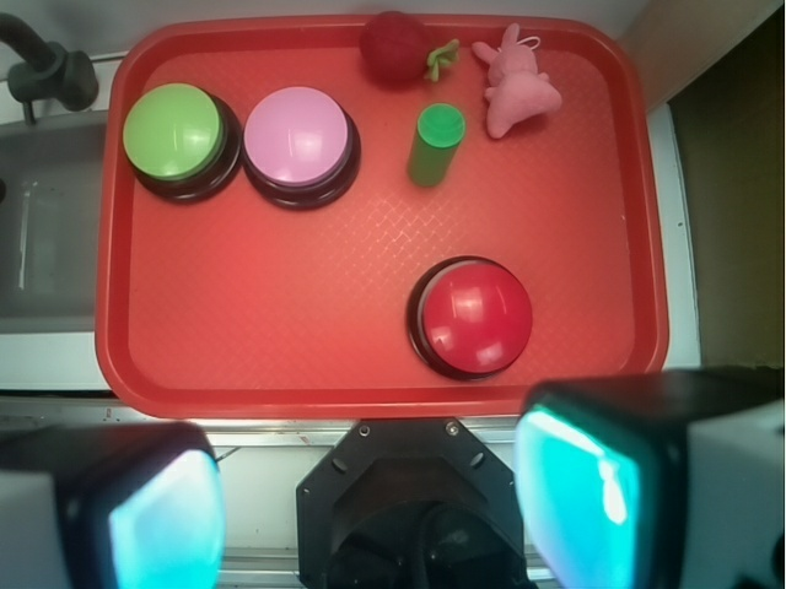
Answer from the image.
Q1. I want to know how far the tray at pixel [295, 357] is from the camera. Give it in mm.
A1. Around 290 mm

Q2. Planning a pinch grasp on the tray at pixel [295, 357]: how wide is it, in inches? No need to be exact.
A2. Around 10 in

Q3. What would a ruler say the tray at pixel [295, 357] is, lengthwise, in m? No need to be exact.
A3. Around 0.40 m

